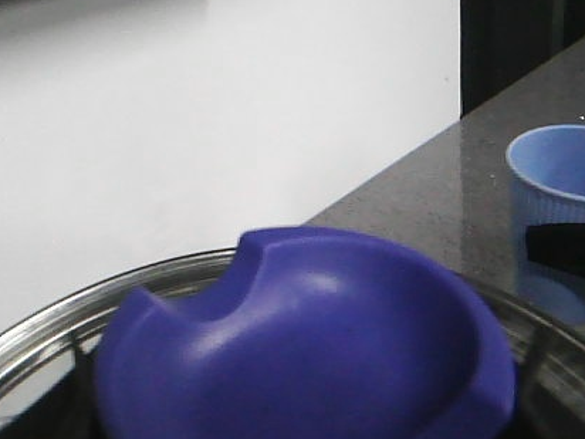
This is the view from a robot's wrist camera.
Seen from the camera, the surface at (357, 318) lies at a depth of 4in.
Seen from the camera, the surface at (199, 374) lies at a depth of 4in.
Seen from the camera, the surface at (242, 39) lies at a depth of 23in.
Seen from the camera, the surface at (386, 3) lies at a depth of 29in.
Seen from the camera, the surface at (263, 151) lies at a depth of 26in.
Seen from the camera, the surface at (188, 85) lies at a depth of 22in.
